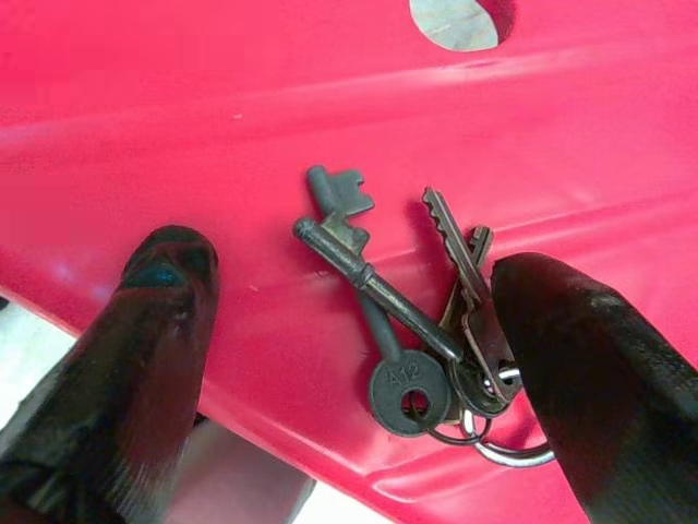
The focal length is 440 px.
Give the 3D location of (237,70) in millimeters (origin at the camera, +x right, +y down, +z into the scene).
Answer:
(-28, -49, 117)

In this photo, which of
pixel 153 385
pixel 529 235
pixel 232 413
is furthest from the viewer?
pixel 529 235

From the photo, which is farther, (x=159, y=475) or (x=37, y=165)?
(x=37, y=165)

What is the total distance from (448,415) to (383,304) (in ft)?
0.095

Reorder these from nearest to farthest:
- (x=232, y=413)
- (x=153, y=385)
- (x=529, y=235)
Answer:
(x=153, y=385)
(x=232, y=413)
(x=529, y=235)

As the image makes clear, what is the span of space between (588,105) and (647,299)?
6.3 cm

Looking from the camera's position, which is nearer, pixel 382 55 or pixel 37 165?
pixel 37 165

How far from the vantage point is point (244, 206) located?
110 millimetres

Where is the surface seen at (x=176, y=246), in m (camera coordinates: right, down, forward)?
(-0.033, -0.001, 0.086)

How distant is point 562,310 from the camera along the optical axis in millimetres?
74

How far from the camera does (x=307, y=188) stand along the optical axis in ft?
0.372

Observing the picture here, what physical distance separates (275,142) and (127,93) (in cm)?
3.8

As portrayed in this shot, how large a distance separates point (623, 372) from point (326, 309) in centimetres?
6.3

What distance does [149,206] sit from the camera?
105mm

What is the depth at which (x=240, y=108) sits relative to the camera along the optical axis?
11.4 centimetres

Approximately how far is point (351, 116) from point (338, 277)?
4.6 centimetres

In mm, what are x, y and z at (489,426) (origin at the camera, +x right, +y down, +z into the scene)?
(33, 39, 99)

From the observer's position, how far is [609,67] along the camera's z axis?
0.143 m

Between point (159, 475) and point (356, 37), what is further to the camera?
point (356, 37)

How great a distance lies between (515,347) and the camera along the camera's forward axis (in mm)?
89

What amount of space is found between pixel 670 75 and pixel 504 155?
0.217 ft

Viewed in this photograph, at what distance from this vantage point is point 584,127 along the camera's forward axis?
0.135 meters

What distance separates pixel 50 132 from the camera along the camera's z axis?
10.4 cm
